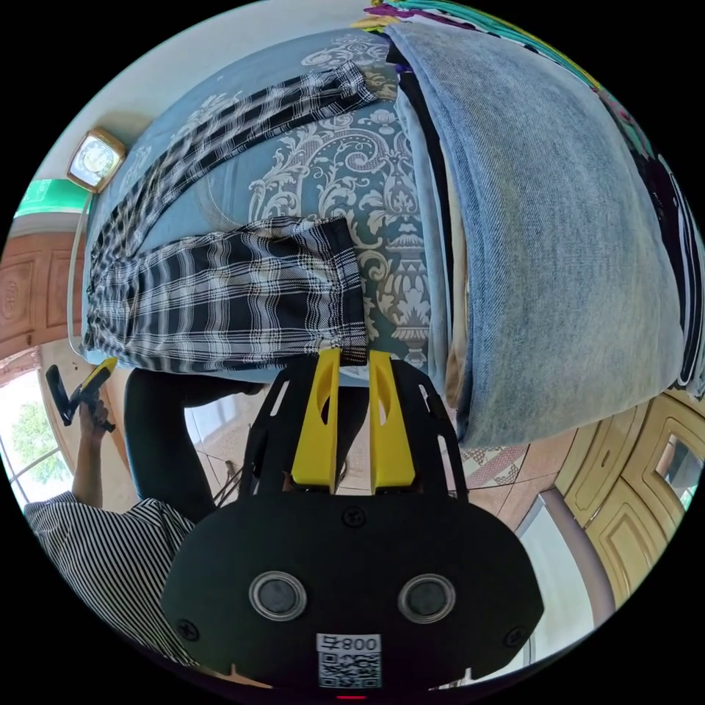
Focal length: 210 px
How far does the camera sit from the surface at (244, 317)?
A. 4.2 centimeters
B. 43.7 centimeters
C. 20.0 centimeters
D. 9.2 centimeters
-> C.
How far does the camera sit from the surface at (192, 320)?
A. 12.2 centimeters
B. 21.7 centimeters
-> B.
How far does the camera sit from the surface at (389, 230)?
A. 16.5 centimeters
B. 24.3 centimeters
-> A.
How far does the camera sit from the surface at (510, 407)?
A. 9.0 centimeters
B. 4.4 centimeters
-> A.
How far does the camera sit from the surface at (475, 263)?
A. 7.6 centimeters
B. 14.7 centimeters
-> A.
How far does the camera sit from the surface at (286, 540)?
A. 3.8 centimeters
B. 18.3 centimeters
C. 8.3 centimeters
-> A.
